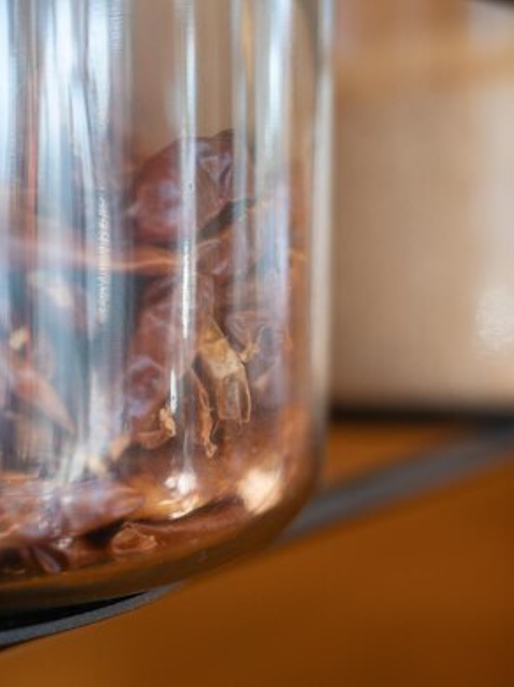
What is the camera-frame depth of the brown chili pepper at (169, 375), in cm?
16.1
